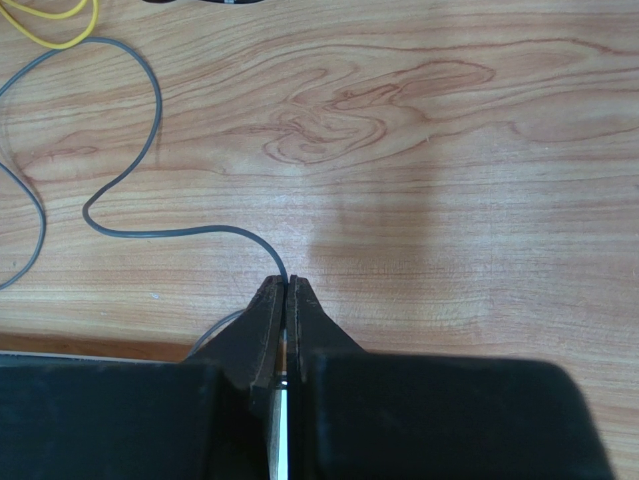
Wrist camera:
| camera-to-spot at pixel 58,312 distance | 0.209 meters. |
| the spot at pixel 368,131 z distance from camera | 0.155 meters. |
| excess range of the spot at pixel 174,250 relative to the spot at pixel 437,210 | 0.028 meters. |
